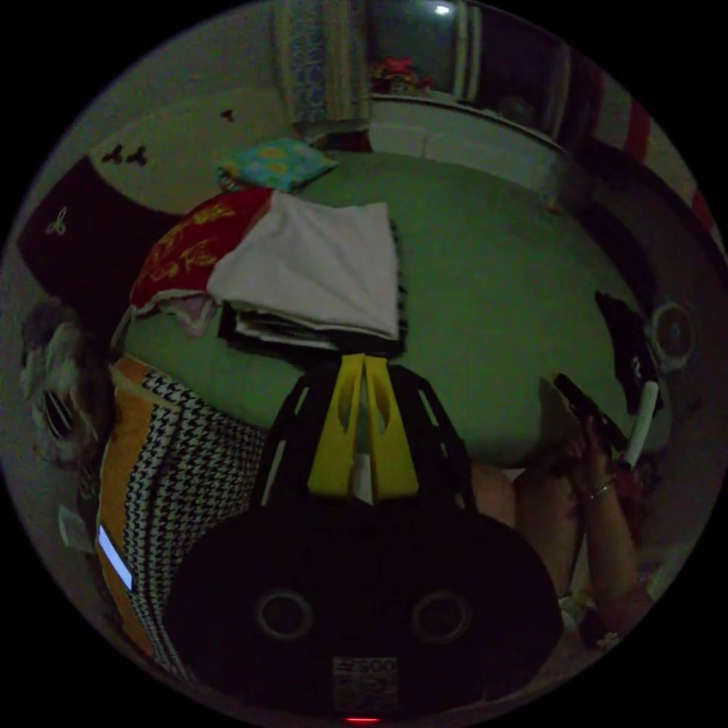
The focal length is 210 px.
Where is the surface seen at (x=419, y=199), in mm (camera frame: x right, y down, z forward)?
(240, -802, 784)

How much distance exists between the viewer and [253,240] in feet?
1.22

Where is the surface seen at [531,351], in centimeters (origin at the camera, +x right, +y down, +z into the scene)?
(44.3, -5.6, 47.7)

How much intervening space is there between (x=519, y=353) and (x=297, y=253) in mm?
589

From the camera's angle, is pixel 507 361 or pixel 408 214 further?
pixel 408 214

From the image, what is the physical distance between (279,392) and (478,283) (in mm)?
612

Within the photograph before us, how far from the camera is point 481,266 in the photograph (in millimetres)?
583

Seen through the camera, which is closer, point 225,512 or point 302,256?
point 302,256

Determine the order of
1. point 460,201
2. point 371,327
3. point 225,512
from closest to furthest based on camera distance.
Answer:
point 371,327
point 225,512
point 460,201

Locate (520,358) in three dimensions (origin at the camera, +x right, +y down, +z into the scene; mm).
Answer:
(396, -36, 472)

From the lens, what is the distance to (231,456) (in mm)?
617

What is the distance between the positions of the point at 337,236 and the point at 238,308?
11.56 inches

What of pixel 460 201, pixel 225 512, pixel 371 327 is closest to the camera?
pixel 371 327

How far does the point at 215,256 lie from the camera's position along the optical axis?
51.5 centimetres

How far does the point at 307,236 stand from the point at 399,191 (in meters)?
0.74

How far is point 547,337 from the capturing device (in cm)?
48.7

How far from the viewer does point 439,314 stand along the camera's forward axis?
0.52 metres

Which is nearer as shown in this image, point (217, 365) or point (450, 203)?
point (217, 365)

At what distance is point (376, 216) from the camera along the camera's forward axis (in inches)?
20.22

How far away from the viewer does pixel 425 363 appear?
1.574 ft

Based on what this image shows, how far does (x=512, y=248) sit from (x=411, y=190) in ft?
1.88

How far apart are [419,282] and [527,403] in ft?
1.40

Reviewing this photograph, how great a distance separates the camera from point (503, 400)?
442 millimetres
